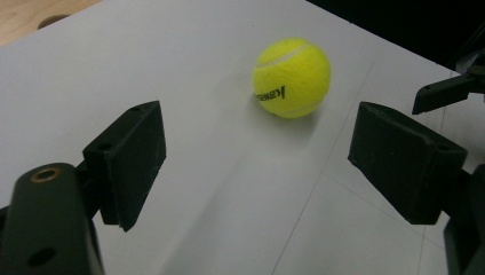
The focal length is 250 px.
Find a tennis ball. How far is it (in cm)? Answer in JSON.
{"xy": [292, 69], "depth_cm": 18.7}
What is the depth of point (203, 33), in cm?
28.4
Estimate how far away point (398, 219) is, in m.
0.200
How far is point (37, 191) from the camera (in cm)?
6.1
